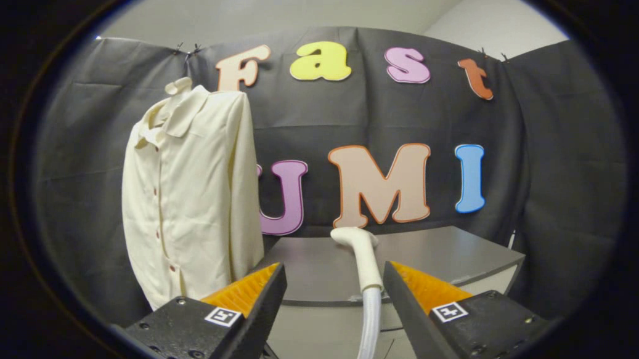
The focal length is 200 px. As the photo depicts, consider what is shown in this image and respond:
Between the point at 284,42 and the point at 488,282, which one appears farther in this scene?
the point at 284,42

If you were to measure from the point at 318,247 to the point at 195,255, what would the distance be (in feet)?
0.933

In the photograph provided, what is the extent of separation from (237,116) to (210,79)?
579 mm

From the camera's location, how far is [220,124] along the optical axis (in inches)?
12.48

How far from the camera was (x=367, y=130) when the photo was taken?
639 mm

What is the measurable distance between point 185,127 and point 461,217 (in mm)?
912

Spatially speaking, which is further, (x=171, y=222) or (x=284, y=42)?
(x=284, y=42)

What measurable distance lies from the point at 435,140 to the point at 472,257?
499 mm

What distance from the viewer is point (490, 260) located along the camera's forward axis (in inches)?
9.53

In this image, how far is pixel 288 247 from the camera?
46.4cm

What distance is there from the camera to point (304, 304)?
238 millimetres

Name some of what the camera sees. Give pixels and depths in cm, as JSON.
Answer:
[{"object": "cream button-up shirt", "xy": [191, 196], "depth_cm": 30.1}, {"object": "grey table", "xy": [450, 257], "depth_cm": 31.1}]

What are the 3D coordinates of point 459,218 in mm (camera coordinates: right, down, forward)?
(536, 173, 630)

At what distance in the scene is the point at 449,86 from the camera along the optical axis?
24.40 inches

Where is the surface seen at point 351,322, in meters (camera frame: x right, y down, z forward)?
(0.041, 0.241, 0.220)

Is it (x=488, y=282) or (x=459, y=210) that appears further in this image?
(x=459, y=210)

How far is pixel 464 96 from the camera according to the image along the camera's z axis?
2.022 ft

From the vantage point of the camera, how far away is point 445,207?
63.2cm
